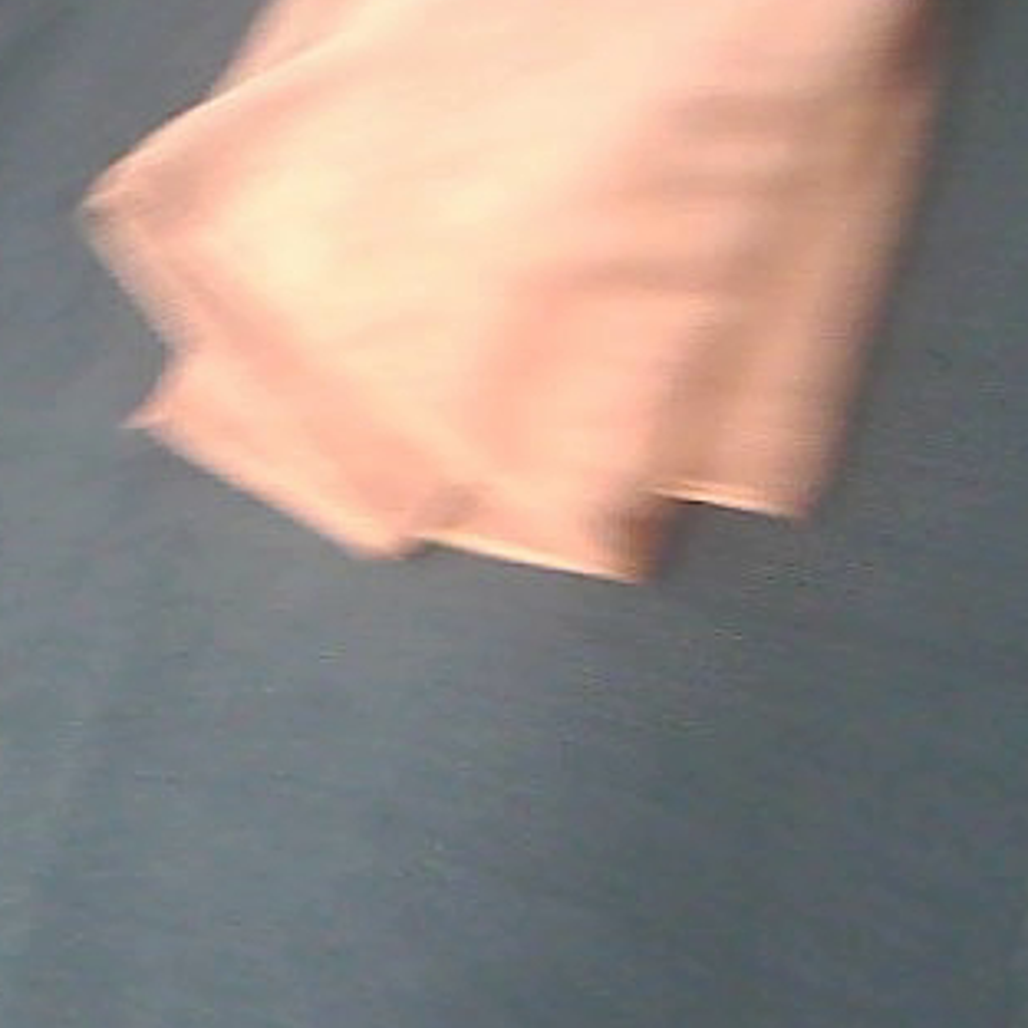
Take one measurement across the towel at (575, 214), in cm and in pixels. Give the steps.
Actual size ≈ 18.3 cm
Edges: (160, 131), (881, 276)
Size in the image = sqrt((881 - 160)^2 + (276 - 131)^2) = 735 px
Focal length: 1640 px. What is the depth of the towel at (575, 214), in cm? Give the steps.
Depth = focal length * actual size / size in the image = 1640 * 18.3 / 735 = 40.8 cm
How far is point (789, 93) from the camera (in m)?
0.368
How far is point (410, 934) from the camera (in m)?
0.385
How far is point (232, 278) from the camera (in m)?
0.418
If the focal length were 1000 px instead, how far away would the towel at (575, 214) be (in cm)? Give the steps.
Depth = focal length * actual size / size in the image = 1000 * 18.3 / 735 = 24.9 cm
